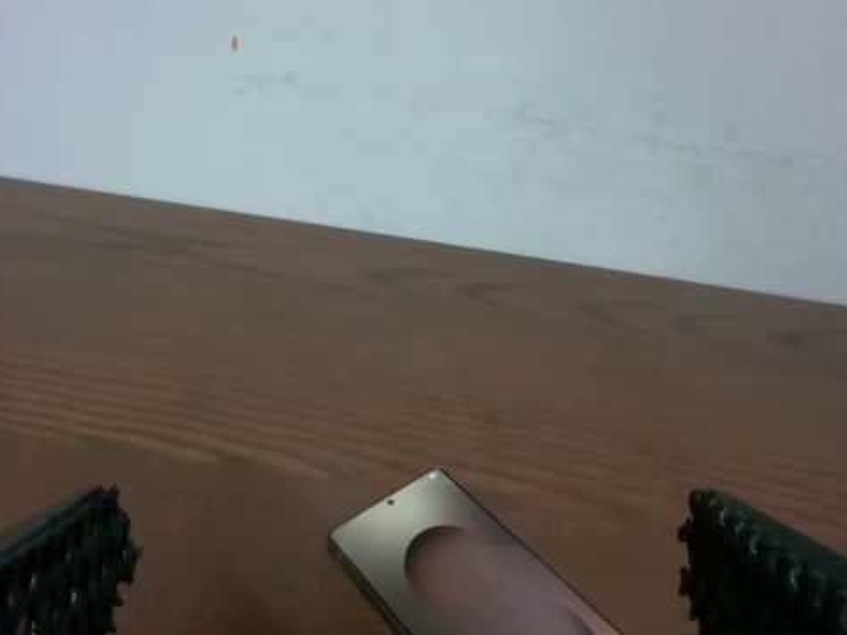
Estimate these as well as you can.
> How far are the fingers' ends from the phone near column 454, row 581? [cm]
19.0 centimeters
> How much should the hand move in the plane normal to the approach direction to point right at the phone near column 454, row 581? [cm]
right: 1.8 centimeters and down: 15.2 centimeters
